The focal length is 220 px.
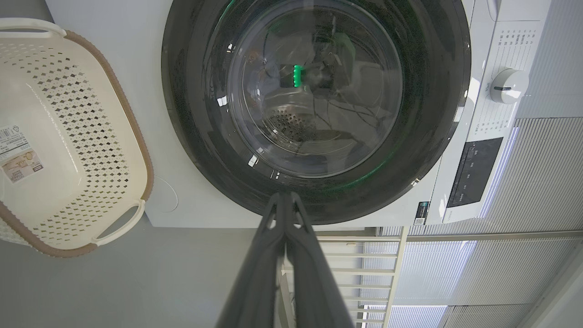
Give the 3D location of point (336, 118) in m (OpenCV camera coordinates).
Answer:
(0.085, -0.075, 0.409)

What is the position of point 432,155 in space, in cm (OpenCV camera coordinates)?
(22.0, -0.5, 33.9)

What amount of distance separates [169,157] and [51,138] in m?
0.187

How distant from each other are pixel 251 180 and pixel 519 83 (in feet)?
1.503

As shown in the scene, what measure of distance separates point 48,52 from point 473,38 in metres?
0.608

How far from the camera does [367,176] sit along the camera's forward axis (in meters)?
0.389

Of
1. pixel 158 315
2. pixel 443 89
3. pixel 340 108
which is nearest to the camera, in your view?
pixel 443 89

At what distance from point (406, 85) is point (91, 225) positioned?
1.729 ft

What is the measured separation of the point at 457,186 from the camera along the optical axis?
1.329ft

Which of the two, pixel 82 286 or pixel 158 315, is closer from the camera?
pixel 82 286

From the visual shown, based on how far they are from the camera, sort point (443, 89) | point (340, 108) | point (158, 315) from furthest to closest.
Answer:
point (158, 315)
point (340, 108)
point (443, 89)

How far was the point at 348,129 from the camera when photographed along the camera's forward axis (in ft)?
1.345

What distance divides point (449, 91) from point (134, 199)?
1.738ft

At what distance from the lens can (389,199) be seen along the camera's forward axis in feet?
1.262

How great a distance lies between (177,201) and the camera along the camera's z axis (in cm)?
49.9

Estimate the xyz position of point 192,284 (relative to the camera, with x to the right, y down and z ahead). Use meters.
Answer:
(-0.333, 0.427, 0.748)

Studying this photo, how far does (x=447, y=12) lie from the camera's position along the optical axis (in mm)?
267

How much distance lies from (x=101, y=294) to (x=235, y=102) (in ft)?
1.548

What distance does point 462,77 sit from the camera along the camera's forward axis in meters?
0.290

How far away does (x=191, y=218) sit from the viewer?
520mm

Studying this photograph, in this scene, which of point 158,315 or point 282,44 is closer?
point 282,44

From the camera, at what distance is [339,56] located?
0.367 meters
